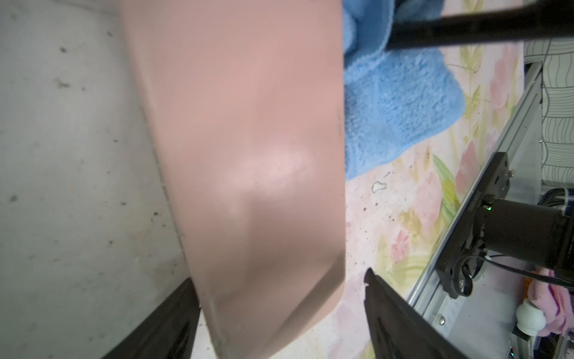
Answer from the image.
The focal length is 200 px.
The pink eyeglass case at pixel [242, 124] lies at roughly 63 mm from the camera.
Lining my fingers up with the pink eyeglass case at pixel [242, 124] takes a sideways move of 13 mm left.
